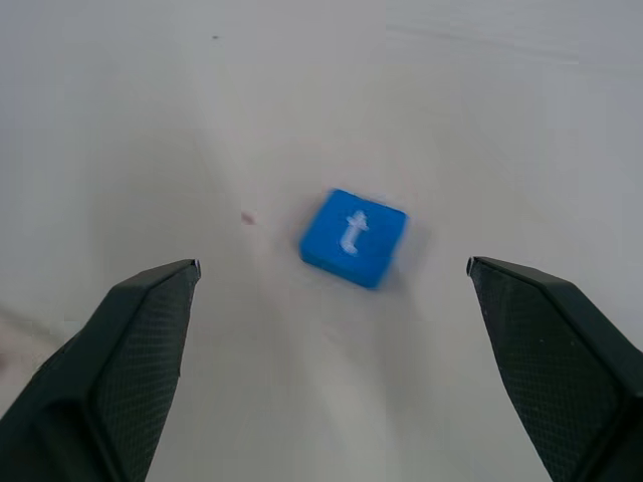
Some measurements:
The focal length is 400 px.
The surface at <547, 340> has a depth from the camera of 7 cm.
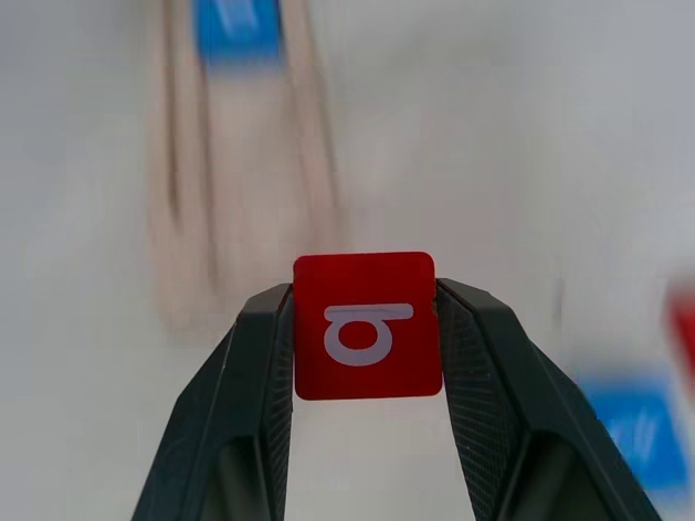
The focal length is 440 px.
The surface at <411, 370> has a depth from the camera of 9 cm.
